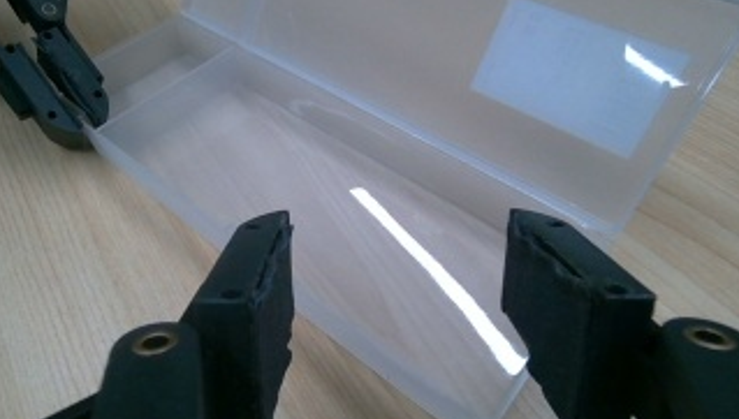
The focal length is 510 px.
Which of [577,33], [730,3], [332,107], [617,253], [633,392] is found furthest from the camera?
[332,107]

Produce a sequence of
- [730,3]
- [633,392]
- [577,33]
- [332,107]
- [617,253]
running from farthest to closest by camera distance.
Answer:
[332,107], [617,253], [577,33], [730,3], [633,392]

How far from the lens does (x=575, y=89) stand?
0.154 metres

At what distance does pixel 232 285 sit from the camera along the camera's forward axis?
0.238ft

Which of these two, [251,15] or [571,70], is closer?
[571,70]

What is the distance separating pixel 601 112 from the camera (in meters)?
0.152

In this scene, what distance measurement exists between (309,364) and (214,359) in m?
0.083

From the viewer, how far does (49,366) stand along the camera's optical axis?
14.7 cm

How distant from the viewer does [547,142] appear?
0.162 meters

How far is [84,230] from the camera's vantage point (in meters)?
0.179

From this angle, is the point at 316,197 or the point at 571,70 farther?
the point at 316,197

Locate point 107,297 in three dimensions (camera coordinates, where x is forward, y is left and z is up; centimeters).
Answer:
(16.2, 8.6, -2.9)

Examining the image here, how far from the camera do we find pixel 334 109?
20.6cm

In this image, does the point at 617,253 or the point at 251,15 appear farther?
the point at 251,15

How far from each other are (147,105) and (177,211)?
52 mm

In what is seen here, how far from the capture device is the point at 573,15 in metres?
0.151

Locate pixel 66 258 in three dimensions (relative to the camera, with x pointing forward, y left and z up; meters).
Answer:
(0.172, 0.106, -0.017)

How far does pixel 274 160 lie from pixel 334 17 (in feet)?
0.204

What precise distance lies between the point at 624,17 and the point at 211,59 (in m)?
0.162

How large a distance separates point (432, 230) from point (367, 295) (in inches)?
1.35

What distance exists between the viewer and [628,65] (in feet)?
0.477

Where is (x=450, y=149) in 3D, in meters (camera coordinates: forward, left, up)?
(0.181, -0.029, 0.021)

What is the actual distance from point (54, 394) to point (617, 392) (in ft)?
0.482
